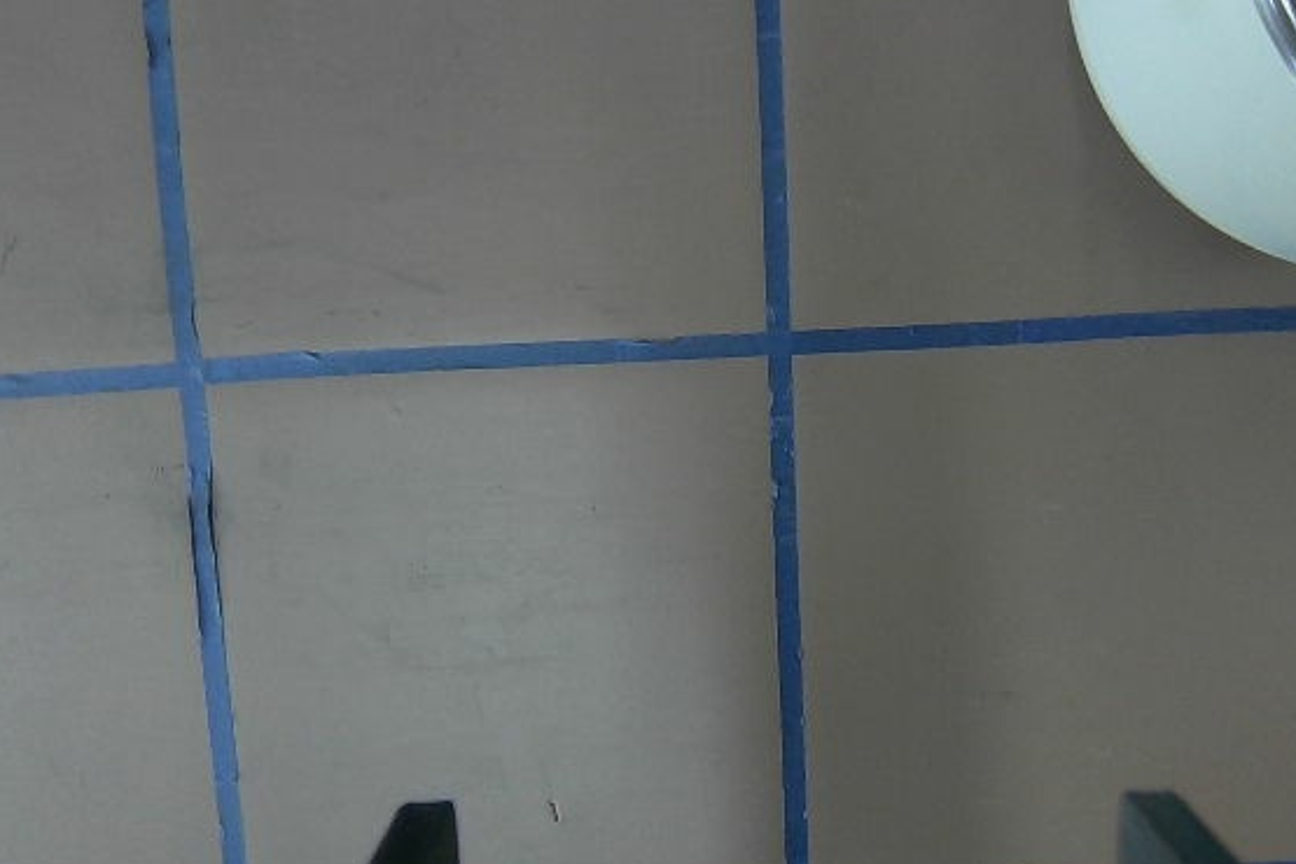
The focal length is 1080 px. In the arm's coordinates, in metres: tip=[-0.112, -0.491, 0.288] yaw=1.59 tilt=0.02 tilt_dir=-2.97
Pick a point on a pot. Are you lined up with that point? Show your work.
Pot: pixel (1278, 113)
Spot straight below the gripper: (727, 509)
Offset right in the picture ~ 0.158 m
Offset up in the picture ~ 0.134 m
Picture right, in the arm's axes = (cos(yaw), sin(yaw)) = (cos(1.59), sin(1.59)) = (-0.019, 1.000)
Picture up, in the arm's axes = (-sin(yaw), cos(yaw)) = (-1.000, -0.019)
Move = offset right * picture right + offset up * picture up = 0.158 * (-0.019, 1.000) + 0.134 * (-1.000, -0.019) = (-0.137, 0.155) m
Goal = tip + move = (-0.112, -0.491) + (-0.137, 0.155) = (-0.249, -0.336) m
Distance to move = sqrt((-0.137)**2 + 0.155**2) = 0.207 m
Lined up (within 0.02 m)? 0.207 >= 0.02, so no
